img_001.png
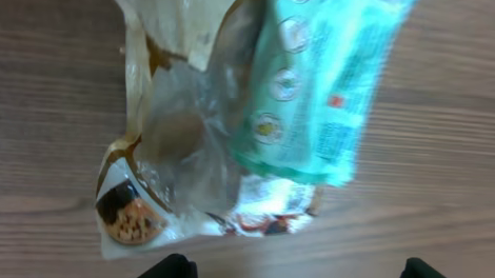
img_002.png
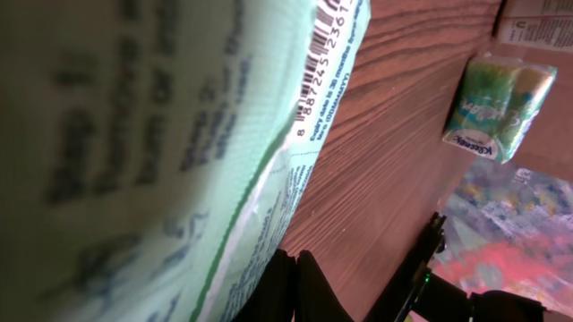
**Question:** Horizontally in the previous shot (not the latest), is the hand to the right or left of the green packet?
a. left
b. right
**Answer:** a

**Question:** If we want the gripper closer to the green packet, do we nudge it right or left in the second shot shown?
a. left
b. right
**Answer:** b

